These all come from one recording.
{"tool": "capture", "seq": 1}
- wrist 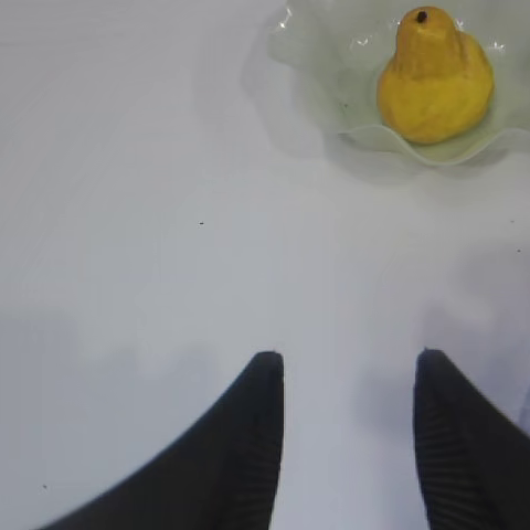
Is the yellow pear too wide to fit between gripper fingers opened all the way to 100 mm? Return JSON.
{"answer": false}
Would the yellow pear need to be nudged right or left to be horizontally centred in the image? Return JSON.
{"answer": "left"}
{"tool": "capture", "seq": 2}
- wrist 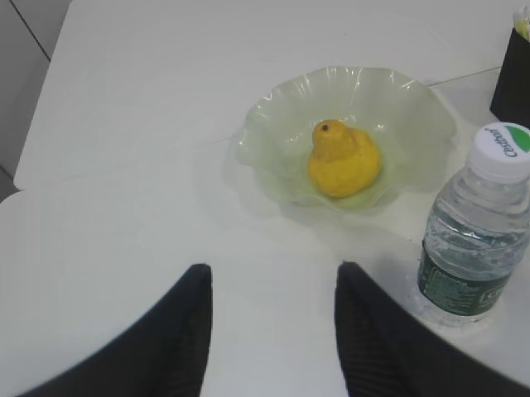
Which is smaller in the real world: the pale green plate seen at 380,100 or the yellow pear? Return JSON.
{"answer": "yellow pear"}
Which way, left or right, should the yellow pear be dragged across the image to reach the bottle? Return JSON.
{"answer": "right"}
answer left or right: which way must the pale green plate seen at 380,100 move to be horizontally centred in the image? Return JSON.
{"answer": "left"}
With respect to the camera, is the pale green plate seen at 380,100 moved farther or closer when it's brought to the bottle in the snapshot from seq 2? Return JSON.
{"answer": "closer"}
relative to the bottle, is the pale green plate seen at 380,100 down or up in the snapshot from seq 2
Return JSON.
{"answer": "up"}
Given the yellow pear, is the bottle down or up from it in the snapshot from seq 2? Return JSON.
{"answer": "down"}
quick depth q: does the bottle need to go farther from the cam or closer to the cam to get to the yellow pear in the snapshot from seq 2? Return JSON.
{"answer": "farther"}
